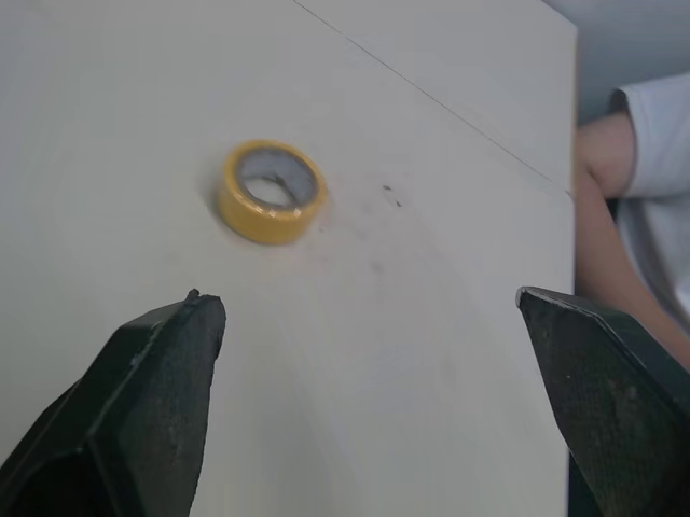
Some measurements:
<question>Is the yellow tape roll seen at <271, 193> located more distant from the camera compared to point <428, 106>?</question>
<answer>no</answer>
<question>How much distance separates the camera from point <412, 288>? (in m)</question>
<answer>roughly 0.203m</answer>
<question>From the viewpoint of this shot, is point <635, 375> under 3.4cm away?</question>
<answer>no</answer>
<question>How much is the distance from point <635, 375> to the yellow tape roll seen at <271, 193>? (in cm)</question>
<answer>roughly 15.8cm</answer>
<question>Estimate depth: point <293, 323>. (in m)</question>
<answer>roughly 0.165m</answer>
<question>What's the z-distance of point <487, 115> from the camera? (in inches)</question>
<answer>roughly 12.7in</answer>
